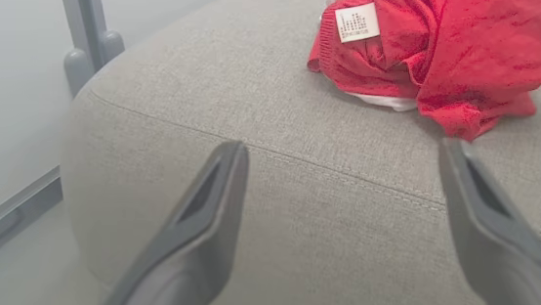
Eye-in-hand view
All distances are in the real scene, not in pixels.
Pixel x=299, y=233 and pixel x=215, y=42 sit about 22.0 centimetres from each other.
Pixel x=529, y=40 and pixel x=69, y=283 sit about 66.3 centimetres from each other.
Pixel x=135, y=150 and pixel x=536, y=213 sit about 32.4 centimetres from each other.
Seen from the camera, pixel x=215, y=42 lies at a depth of 48.6 centimetres.
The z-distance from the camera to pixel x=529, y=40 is 31.2 centimetres.
